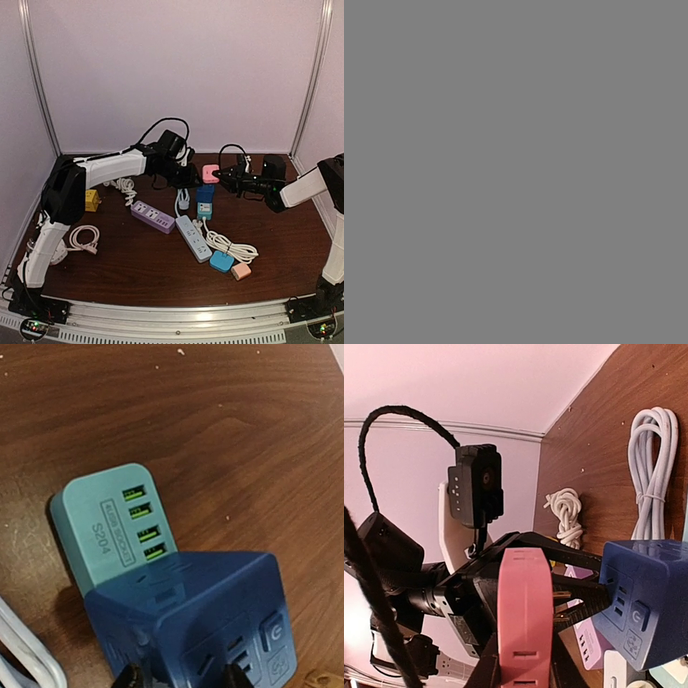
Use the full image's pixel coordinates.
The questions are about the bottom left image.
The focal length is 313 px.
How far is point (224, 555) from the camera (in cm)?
12.5
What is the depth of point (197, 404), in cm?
22.7
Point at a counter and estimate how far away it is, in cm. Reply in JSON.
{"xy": [153, 376], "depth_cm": 20.8}
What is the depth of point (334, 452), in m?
0.340
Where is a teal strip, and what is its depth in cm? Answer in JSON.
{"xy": [106, 530], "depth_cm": 14.3}
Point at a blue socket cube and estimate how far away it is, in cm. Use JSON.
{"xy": [199, 628], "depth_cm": 8.9}
